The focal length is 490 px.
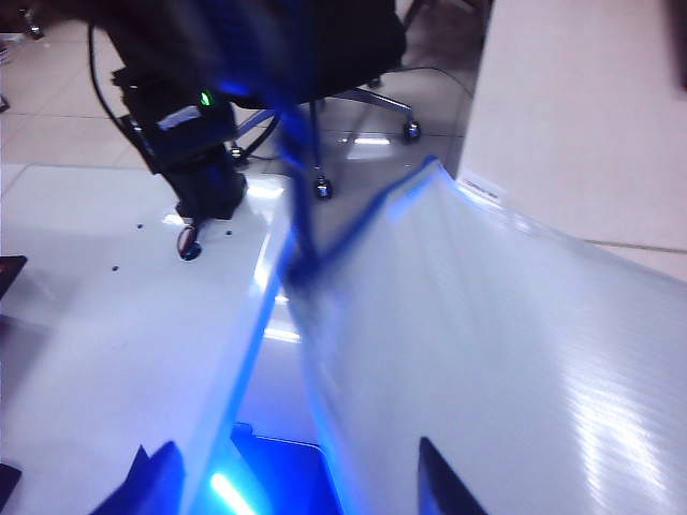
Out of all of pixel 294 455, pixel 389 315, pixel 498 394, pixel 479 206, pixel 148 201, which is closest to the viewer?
pixel 498 394

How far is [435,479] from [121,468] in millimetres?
312

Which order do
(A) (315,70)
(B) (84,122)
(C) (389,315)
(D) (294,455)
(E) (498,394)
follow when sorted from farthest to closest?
1. (B) (84,122)
2. (A) (315,70)
3. (D) (294,455)
4. (C) (389,315)
5. (E) (498,394)

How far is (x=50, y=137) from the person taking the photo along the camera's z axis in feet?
6.689

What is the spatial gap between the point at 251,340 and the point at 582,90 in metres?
0.406

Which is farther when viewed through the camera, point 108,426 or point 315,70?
point 315,70

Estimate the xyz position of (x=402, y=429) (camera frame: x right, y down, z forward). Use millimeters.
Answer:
(34, 112, 316)

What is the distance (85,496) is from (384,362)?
8.51 inches

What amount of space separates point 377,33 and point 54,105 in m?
1.695

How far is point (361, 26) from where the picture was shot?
1271 millimetres

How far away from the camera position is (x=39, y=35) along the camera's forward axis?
2665 millimetres

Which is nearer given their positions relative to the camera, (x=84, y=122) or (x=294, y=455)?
(x=294, y=455)

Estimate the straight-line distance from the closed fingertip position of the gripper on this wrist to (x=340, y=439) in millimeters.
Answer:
236

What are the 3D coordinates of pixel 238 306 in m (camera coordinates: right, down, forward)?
(-0.091, 0.041, 0.400)

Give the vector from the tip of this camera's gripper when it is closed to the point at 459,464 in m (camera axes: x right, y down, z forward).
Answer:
(0.076, 0.090, 0.203)

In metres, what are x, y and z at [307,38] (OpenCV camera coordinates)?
(-0.110, -0.570, 1.282)

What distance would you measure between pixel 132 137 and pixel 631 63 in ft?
1.611

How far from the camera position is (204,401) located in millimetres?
353

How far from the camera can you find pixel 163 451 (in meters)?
0.089

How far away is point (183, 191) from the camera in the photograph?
0.428m

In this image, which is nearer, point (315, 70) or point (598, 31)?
point (598, 31)

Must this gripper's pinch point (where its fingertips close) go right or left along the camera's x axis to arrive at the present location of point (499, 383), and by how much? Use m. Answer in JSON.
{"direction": "right", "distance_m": 0.109}

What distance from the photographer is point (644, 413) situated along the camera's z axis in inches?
11.75

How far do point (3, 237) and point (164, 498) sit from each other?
52.0 centimetres

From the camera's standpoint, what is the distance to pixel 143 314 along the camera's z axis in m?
0.408

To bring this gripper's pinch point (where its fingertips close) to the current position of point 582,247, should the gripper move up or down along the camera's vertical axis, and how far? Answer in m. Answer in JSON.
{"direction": "up", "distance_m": 0.044}

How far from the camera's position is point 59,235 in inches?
19.07
